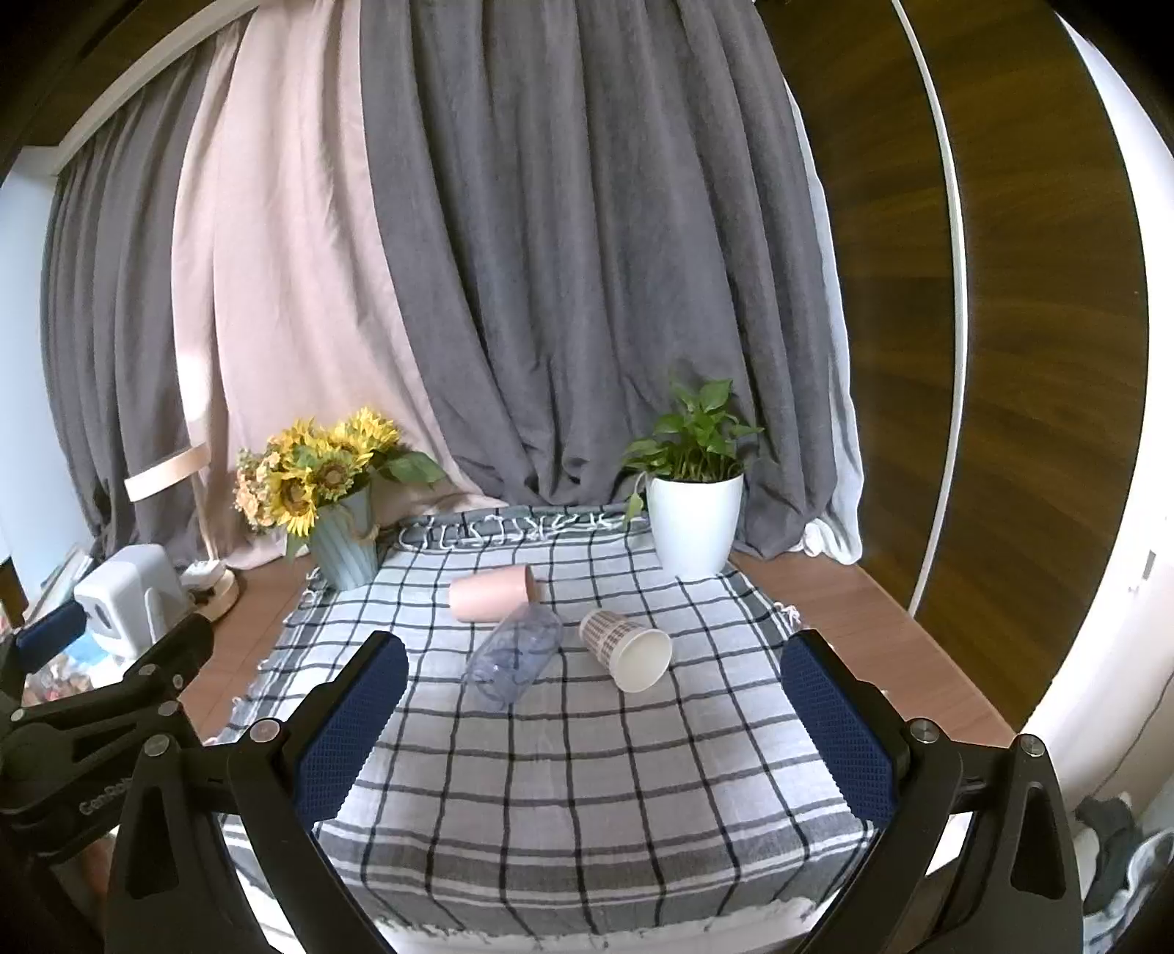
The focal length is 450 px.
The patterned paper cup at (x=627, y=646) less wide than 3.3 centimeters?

No

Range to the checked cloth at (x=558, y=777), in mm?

I'd estimate 353 millimeters.

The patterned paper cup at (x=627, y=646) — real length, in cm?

I make the patterned paper cup at (x=627, y=646) about 9.9 centimeters.

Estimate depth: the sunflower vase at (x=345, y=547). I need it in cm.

It's 62.3 centimeters away.

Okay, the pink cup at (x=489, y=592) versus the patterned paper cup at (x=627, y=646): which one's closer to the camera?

The patterned paper cup sits closer.

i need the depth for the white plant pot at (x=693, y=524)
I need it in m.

I'd estimate 0.595 meters.

